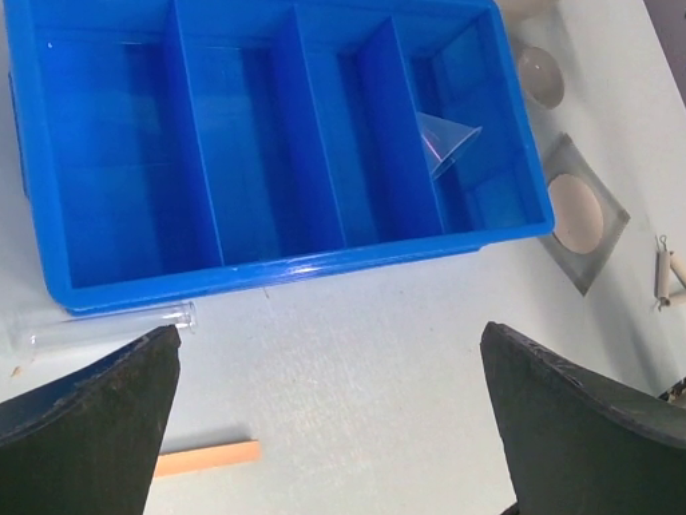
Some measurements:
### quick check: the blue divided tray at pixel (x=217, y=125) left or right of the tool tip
Left.

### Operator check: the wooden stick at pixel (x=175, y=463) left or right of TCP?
Left.

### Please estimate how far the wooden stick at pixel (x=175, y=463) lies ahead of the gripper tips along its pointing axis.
Approx. 31 millimeters.

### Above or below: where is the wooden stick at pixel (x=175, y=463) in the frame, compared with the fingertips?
Below.

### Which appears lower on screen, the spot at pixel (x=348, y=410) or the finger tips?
The spot at pixel (x=348, y=410).

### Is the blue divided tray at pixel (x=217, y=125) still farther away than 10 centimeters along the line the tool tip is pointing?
Yes.

